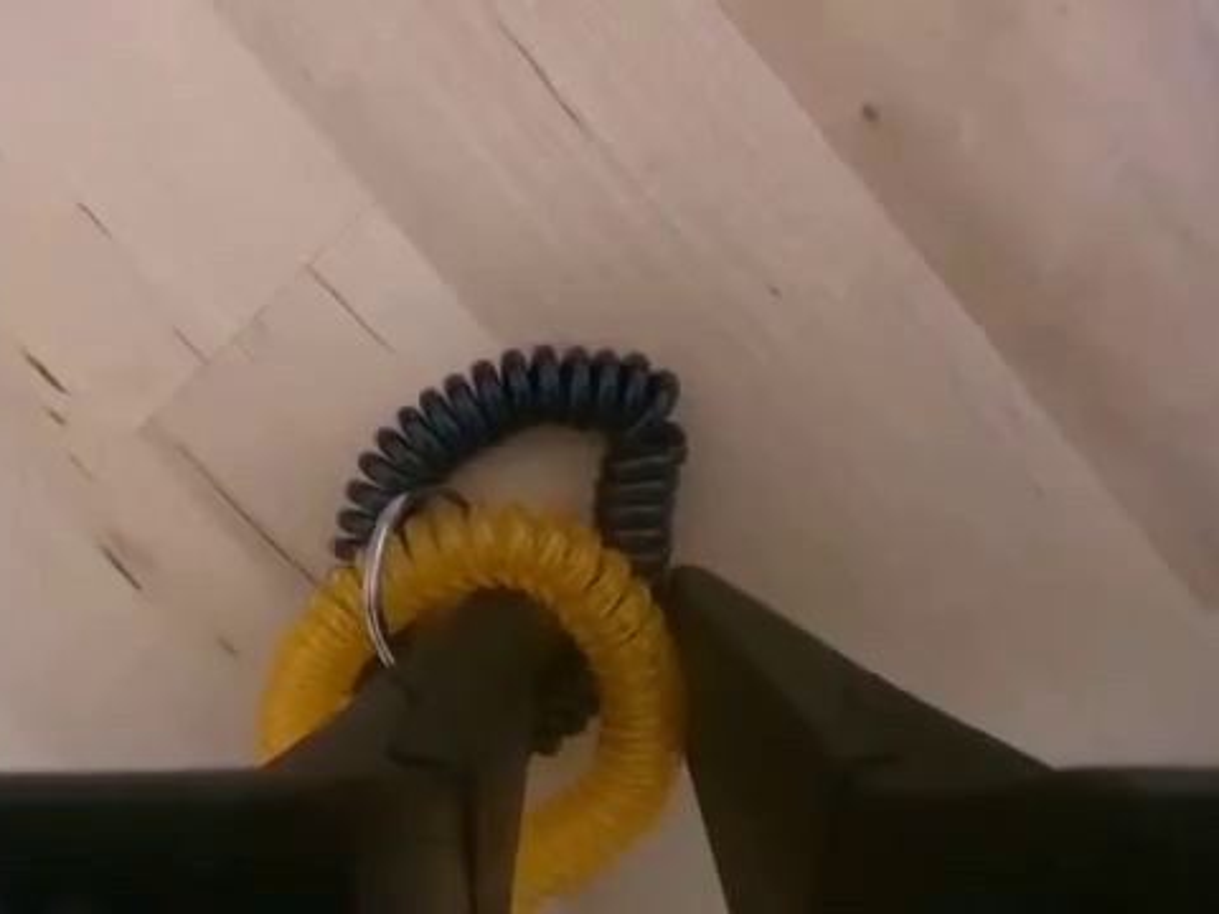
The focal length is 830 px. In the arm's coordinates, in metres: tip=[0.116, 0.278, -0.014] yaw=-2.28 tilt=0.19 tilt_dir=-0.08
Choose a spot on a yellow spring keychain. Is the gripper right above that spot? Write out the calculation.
Yellow spring keychain: pixel (590, 597)
Spot straight below the gripper: (610, 603)
Offset right in the image ≈ -0.002 m
Offset up in the image ≈ 0.005 m
Image right, in the arm's axes = (cos(yaw), sin(yaw)) = (cos(-2.28), sin(-2.28)) = (-0.651, -0.759)
Image up, in the arm's axes = (-sin(yaw), cos(yaw)) = (0.759, -0.651)
Move = offset right × image right + offset up × image up = -0.002 × (-0.651, -0.759) + 0.005 × (0.759, -0.651) = (0.005, -0.002) m
Goal = tip + move = (0.116, 0.278) + (0.005, -0.002) = (0.121, 0.276) m
Distance to move = √(0.005² + (-0.002)²) = 0.005 m
Lined up (within 0.02 m)? 0.005 < 0.02, so yes
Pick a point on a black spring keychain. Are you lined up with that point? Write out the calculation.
Black spring keychain: pixel (516, 410)
Spot straight below the gripper: (610, 603)
Offset right in the image ≈ -0.012 m
Offset up in the image ≈ 0.026 m
Image right, in the arm's axes = (cos(yaw), sin(yaw)) = (cos(-2.28), sin(-2.28)) = (-0.651, -0.759)
Image up, in the arm's axes = (-sin(yaw), cos(yaw)) = (0.759, -0.651)
Move = offset right × image right + offset up × image up = -0.012 × (-0.651, -0.759) + 0.026 × (0.759, -0.651) = (0.028, -0.008) m
Goal = tip + move = (0.116, 0.278) + (0.028, -0.008) = (0.144, 0.270) m
Distance to move = √(0.028² + (-0.008)²) = 0.029 m
Lined up (within 0.02 m)? 0.029 ≥ 0.02, so no
